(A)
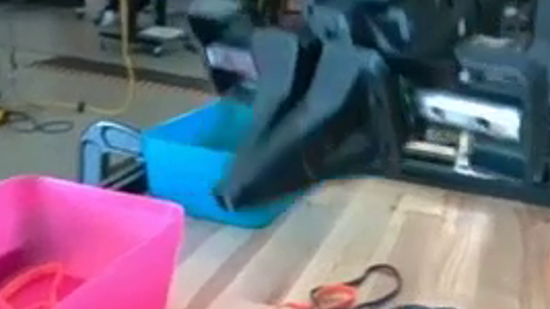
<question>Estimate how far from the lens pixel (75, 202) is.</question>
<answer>The range from the camera to pixel (75, 202) is 18.6 inches.</answer>
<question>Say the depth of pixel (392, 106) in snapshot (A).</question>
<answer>Looking through the camera, pixel (392, 106) in snapshot (A) is about 10.6 inches away.</answer>
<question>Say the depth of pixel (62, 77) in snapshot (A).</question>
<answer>Relative to the camera, pixel (62, 77) in snapshot (A) sits at a depth of 189.5 inches.</answer>
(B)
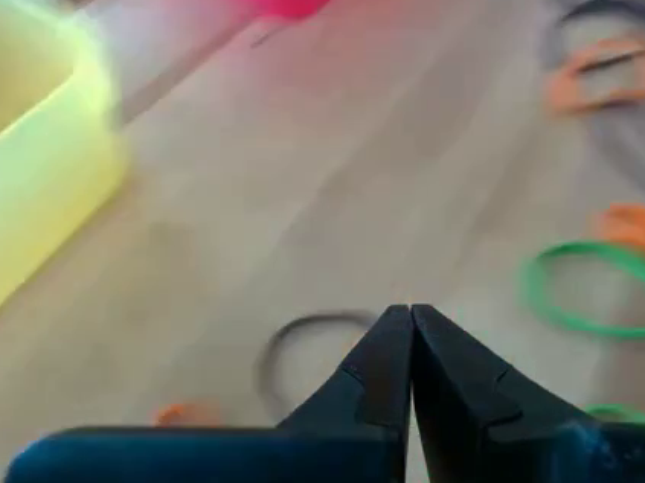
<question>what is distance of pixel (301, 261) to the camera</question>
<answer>Seen from the camera, pixel (301, 261) lies at a depth of 8.1 inches.</answer>
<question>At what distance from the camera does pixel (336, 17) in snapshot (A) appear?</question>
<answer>The picture puts pixel (336, 17) in snapshot (A) at a depth of 11.5 inches.</answer>
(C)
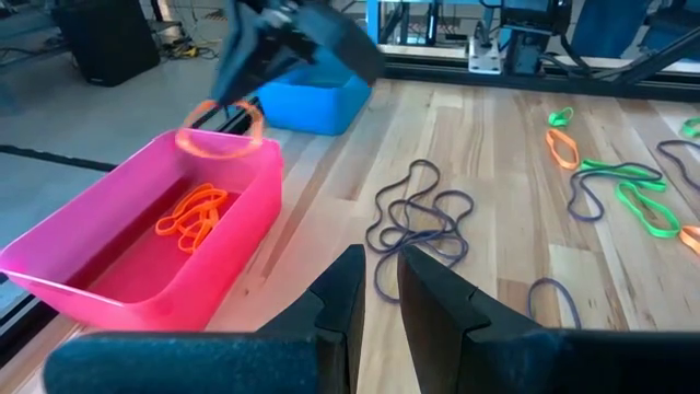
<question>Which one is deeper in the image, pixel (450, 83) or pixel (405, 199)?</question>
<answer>For pixel (405, 199) versus pixel (450, 83), the deeper object is pixel (450, 83).</answer>
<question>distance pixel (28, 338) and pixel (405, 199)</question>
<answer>Pixel (28, 338) and pixel (405, 199) are 12.5 inches apart.</answer>
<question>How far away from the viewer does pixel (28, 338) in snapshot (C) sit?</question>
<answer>Seen from the camera, pixel (28, 338) in snapshot (C) lies at a depth of 9.8 inches.</answer>
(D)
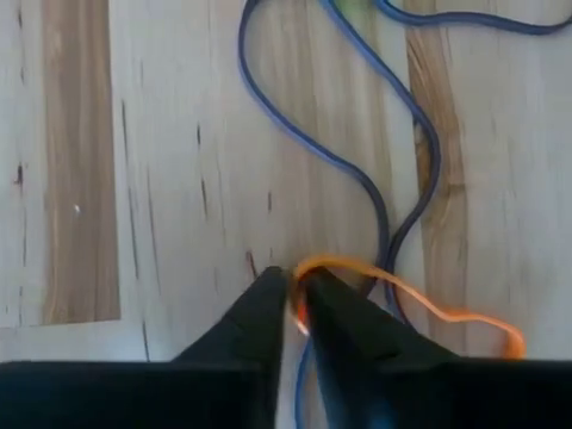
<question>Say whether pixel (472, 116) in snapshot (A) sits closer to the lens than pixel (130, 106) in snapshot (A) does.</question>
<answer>yes</answer>
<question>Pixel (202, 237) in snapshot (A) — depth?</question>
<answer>Pixel (202, 237) in snapshot (A) appears at a camera distance of 22.4 inches.</answer>
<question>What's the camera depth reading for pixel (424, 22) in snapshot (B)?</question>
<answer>The range from the camera to pixel (424, 22) in snapshot (B) is 10.6 inches.</answer>
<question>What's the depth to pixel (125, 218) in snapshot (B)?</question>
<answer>The distance from the camera to pixel (125, 218) in snapshot (B) is 8.3 inches.</answer>
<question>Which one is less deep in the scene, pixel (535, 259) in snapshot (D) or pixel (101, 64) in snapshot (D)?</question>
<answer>Between pixel (535, 259) in snapshot (D) and pixel (101, 64) in snapshot (D), the lens is nearest to pixel (101, 64) in snapshot (D).</answer>
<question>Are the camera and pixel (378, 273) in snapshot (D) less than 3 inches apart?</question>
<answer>no</answer>
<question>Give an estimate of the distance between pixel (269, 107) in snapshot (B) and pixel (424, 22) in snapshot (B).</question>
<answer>Pixel (424, 22) in snapshot (B) lies at a distance from pixel (269, 107) in snapshot (B) of about 4.1 inches.</answer>
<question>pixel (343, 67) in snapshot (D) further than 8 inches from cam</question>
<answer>no</answer>
